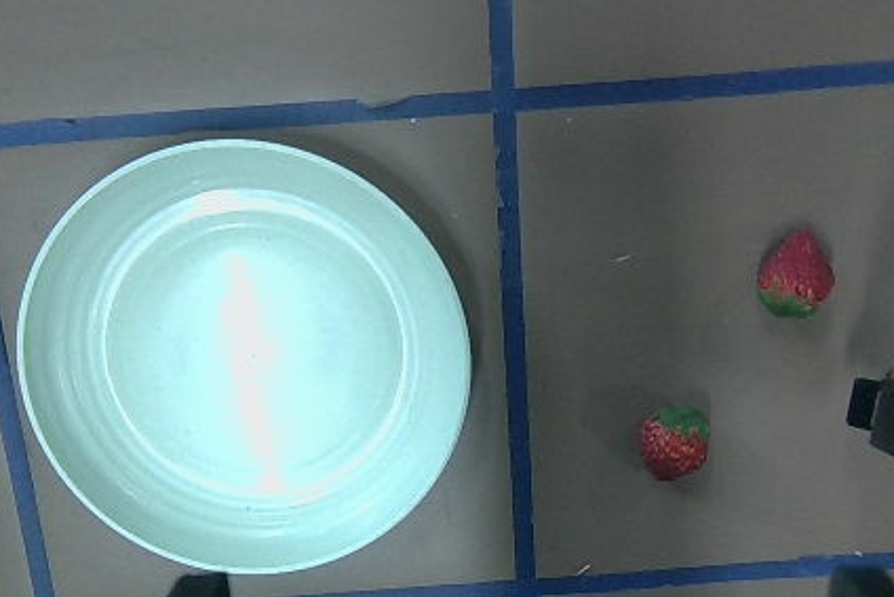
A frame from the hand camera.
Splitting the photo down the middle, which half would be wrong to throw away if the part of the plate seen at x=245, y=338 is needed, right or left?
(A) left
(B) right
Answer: (A)
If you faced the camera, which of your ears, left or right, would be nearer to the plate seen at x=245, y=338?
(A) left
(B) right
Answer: (B)
